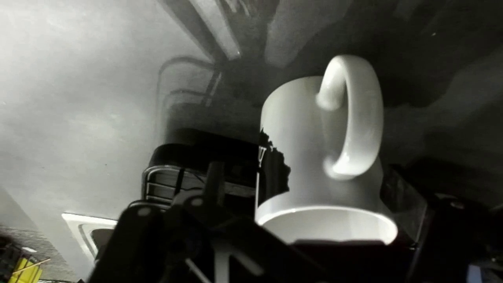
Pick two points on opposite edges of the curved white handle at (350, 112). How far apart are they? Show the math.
Actual size ~ 7.0 cm
Opposite edges: (344, 55), (357, 175)
Apparent size = sqrt((357 - 344)**2 + (175 - 55)**2) = 121 px
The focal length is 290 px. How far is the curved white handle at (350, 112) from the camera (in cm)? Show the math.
Depth = focal length * actual size / apparent size = 290 * 7.0 / 121 = 16.8 cm
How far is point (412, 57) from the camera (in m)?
0.20
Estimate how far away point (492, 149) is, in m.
0.27
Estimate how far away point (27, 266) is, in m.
3.58
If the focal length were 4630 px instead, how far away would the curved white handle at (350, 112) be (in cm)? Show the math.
Depth = focal length * actual size / apparent size = 4630 * 7.0 / 121 = 267.9 cm
